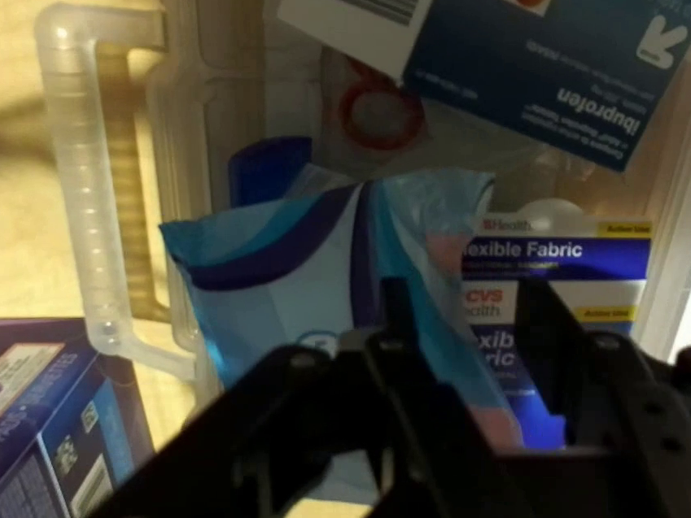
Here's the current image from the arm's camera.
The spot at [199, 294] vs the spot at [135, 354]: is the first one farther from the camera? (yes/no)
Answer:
no
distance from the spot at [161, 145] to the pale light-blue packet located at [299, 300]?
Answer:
I'd say 7.0 cm.
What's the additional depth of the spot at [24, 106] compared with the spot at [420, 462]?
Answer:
It's 16.7 cm farther away.
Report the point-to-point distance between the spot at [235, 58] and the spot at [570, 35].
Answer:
About 10.2 cm.
